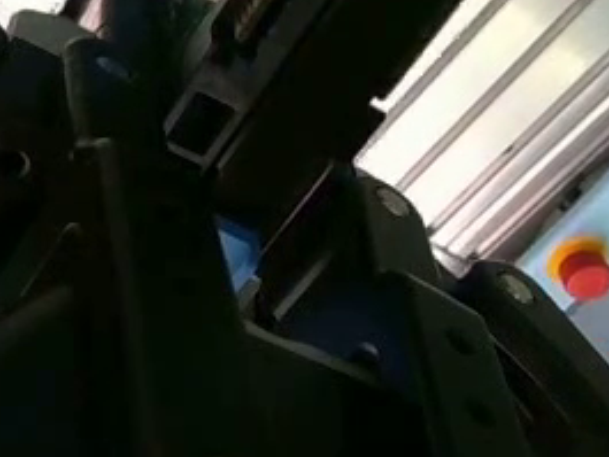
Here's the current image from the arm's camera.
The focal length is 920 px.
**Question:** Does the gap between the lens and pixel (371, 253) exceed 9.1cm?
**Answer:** yes

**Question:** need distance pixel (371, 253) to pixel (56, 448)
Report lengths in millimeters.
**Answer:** 55mm

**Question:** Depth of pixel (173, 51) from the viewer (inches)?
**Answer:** 5in

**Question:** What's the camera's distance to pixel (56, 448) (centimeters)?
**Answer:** 7cm

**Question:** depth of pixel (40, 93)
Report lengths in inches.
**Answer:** 4in

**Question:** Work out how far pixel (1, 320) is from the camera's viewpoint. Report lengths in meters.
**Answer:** 0.08m

